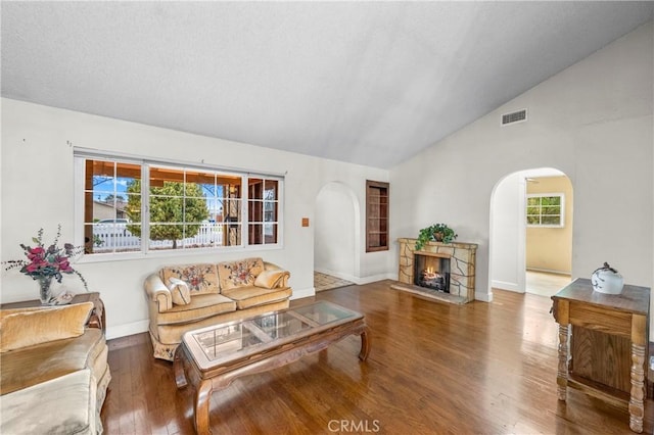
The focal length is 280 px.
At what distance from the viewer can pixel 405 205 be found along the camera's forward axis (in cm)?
584

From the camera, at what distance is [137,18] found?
2.12 metres

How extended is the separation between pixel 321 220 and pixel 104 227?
4444 mm

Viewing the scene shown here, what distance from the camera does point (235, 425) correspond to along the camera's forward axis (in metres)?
1.84

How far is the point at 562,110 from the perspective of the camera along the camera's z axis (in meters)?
3.80

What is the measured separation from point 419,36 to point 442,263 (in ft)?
12.2

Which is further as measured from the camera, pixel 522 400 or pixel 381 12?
pixel 381 12

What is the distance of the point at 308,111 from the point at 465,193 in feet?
10.2

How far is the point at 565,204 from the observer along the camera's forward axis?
21.4ft

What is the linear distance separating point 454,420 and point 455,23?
135 inches

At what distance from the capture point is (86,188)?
3.06 metres

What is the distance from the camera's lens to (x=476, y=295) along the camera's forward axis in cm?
467

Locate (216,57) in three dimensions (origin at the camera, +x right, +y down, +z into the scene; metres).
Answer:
(-1.04, -1.51, 2.60)

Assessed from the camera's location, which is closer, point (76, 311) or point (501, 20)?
point (76, 311)

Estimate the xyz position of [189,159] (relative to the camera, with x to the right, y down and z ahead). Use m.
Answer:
(-1.81, -0.76, 3.63)

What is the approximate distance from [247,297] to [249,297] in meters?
0.02

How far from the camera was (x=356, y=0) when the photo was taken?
2307mm

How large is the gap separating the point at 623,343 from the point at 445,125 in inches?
145

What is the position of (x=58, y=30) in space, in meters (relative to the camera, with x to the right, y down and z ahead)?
(-2.05, -1.43, 2.11)

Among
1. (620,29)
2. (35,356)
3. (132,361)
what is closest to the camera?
(35,356)

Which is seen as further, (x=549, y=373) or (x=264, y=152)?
(x=264, y=152)

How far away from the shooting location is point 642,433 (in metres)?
1.76

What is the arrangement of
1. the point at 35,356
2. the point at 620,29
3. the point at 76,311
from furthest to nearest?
1. the point at 620,29
2. the point at 76,311
3. the point at 35,356
